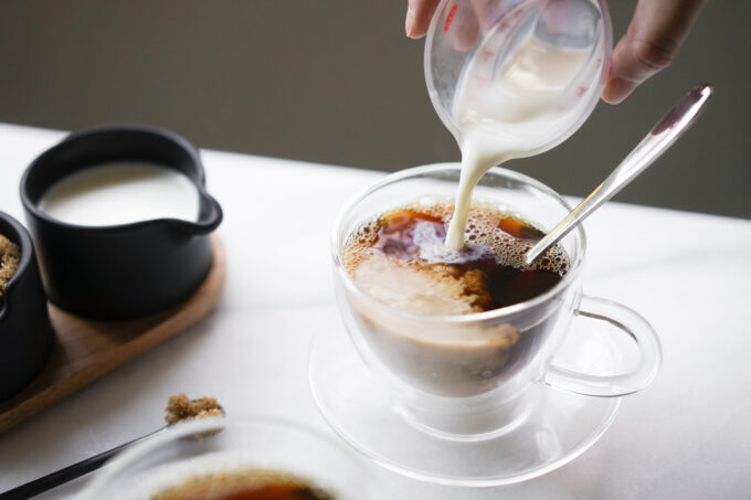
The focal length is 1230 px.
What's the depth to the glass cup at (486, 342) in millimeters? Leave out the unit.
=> 430
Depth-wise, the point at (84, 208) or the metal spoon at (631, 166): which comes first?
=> metal spoon at (631, 166)
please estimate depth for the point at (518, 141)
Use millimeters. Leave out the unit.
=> 453
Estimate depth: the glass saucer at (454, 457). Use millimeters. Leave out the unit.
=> 450
